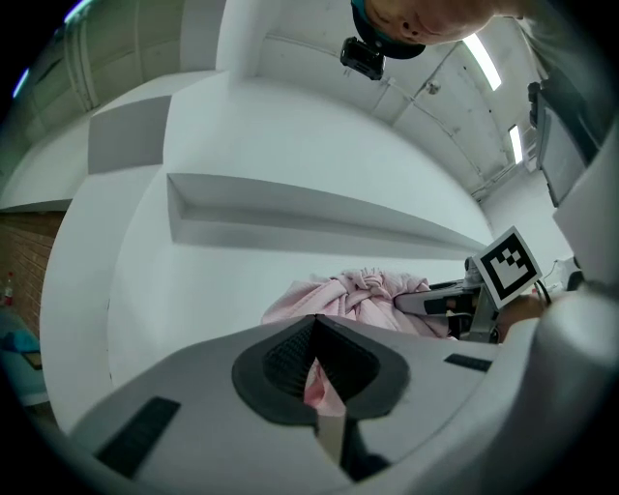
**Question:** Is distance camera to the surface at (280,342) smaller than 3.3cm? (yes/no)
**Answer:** No

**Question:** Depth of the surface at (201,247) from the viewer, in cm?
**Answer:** About 39.6cm

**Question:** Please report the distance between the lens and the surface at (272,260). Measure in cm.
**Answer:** About 46.2cm

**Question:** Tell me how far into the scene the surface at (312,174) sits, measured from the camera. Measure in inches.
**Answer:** About 17.6in

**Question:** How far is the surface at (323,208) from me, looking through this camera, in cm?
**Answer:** About 51.7cm

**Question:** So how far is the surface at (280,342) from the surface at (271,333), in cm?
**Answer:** About 1.4cm

